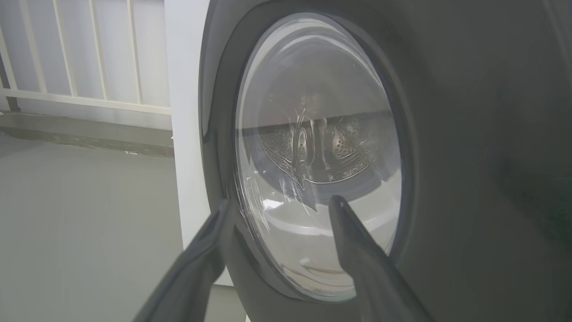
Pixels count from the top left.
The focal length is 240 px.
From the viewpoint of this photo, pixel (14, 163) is 1.012 m away.
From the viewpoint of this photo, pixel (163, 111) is 1.200 m away.
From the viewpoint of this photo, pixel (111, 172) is 1.054 m away.
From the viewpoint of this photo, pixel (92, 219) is 0.797 m away.
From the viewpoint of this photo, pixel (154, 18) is 1.014 m away.
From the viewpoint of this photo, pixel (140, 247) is 0.720 m away.
